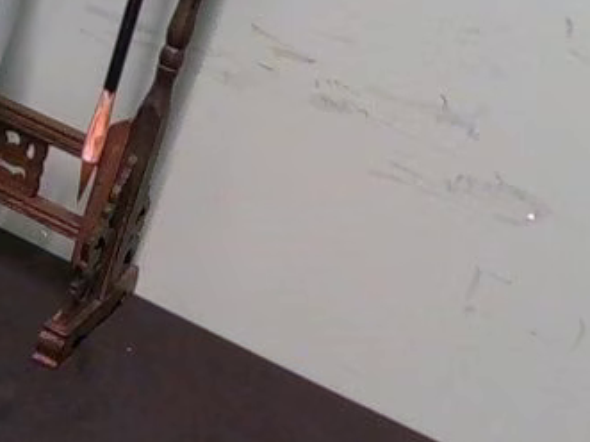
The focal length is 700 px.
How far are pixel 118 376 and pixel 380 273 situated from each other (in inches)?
6.17

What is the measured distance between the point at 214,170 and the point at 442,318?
0.511 ft

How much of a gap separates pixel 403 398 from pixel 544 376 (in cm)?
8.0

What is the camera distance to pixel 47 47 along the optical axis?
41.3cm

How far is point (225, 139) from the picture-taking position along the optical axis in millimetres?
403

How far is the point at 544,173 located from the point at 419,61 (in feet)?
0.280

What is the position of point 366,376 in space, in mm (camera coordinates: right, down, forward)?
(43, 95, 423)

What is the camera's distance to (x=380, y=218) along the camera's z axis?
15.53 inches

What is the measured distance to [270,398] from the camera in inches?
15.69

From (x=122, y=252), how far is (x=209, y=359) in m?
0.084

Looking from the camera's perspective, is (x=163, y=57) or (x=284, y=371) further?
(x=284, y=371)

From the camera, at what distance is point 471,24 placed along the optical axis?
0.357m

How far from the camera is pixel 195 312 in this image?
43.8 cm

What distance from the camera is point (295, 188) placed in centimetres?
40.1

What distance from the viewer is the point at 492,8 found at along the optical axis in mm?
353

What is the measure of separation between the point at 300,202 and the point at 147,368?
0.127 m

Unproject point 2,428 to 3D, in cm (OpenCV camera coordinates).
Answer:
(-13.1, 9.3, 30.0)

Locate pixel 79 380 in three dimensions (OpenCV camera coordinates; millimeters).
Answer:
(-111, 82, 350)

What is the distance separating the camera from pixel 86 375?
35.5cm
